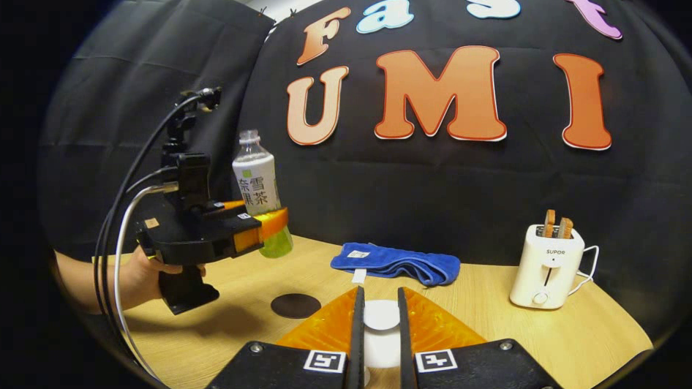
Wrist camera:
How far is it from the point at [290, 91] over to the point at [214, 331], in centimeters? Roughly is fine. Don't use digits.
ninety centimetres

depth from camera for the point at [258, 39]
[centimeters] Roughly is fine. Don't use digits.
one hundred two centimetres

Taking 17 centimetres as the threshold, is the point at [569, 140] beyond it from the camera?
yes

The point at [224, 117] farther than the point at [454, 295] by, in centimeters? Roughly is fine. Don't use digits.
fifty-three centimetres

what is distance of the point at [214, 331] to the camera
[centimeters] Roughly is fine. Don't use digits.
twenty-eight centimetres

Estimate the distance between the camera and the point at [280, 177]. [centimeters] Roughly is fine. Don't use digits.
eighty-six centimetres

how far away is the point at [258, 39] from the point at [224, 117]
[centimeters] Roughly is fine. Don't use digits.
sixty-two centimetres

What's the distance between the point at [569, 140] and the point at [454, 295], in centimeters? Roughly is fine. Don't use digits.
forty-seven centimetres

